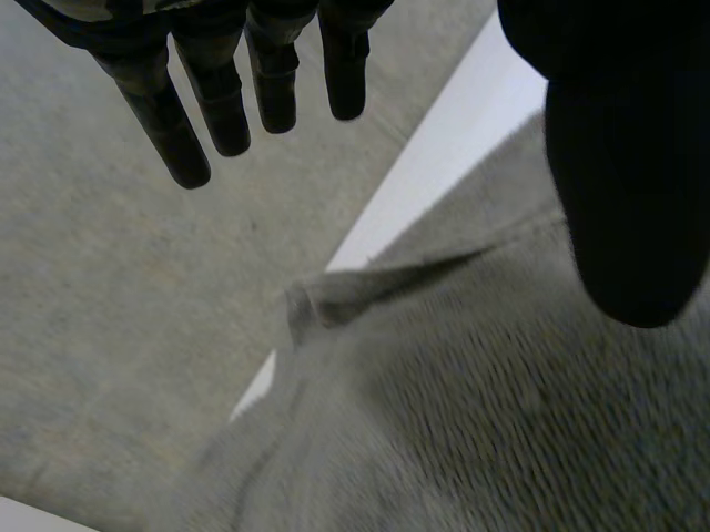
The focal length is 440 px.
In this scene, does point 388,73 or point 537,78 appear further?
point 388,73

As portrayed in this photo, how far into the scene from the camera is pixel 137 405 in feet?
1.540

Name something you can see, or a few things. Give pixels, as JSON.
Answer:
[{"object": "towel", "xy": [499, 420]}]

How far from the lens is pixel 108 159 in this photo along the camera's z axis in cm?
45.0

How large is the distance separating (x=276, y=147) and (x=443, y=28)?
0.293m

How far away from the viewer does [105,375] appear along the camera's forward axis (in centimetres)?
45.7

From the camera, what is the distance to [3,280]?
0.421 m

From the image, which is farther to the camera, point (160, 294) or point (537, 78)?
point (160, 294)

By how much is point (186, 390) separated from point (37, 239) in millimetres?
217

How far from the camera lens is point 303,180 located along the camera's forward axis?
528 mm

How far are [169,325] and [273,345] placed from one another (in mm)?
119

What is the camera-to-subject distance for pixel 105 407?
459 millimetres

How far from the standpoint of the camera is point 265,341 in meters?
0.519

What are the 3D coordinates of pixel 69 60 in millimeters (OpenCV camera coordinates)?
(-288, -211, 433)

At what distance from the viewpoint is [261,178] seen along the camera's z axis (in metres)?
0.509

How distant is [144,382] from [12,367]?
0.121 meters

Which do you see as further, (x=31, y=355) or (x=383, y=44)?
(x=383, y=44)

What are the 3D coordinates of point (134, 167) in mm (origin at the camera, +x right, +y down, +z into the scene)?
(-235, -108, 459)
